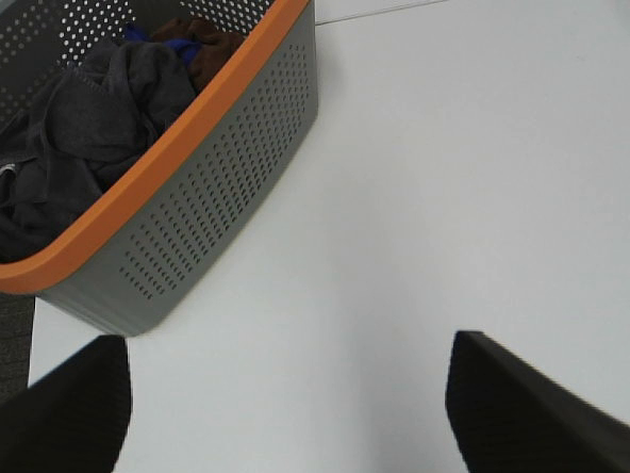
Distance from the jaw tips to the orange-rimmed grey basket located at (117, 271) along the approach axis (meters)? roughly 0.244m
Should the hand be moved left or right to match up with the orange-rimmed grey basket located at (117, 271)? left
